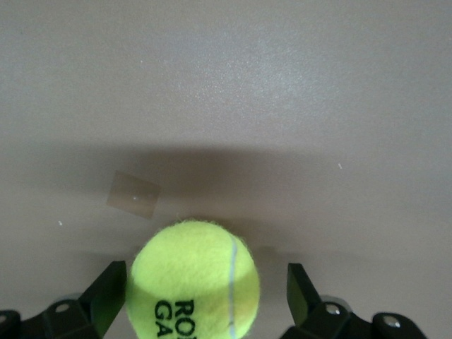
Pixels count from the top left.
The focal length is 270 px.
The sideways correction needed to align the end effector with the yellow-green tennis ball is 0.5 cm left.
